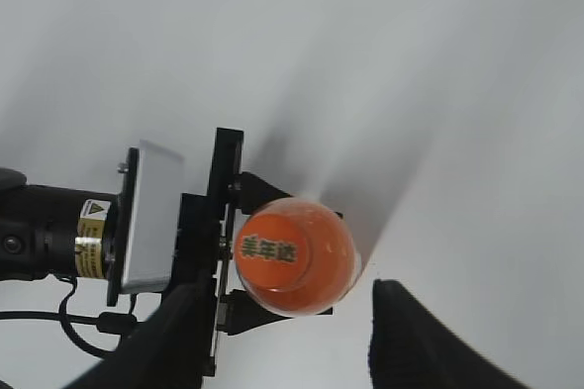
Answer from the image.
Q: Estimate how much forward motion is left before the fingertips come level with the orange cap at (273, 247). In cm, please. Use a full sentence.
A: Counting only the direction the gripper points, the orange cap at (273, 247) is ahead of the jaw tips by 6.9 centimeters.
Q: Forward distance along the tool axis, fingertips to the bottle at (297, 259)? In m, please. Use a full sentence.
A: Along the gripper's pointing direction, the bottle at (297, 259) lies ahead of the fingertips by 0.067 meters.
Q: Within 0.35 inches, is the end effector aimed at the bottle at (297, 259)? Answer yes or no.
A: No
